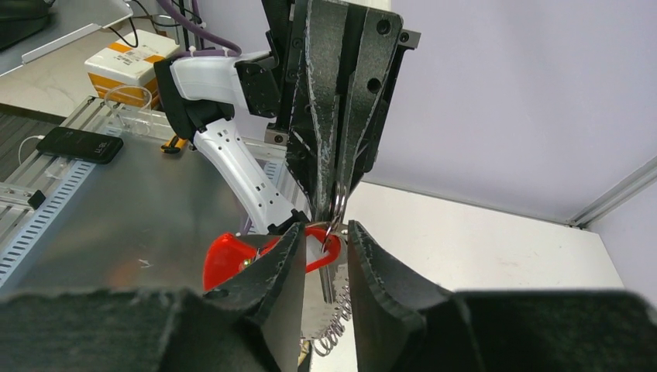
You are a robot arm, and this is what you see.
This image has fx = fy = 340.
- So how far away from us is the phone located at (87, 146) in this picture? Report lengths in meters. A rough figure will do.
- approximately 0.69m
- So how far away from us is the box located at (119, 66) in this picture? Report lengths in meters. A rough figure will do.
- approximately 1.08m
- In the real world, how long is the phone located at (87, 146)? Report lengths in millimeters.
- approximately 152mm
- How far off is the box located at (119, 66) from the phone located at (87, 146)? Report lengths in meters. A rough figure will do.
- approximately 0.52m
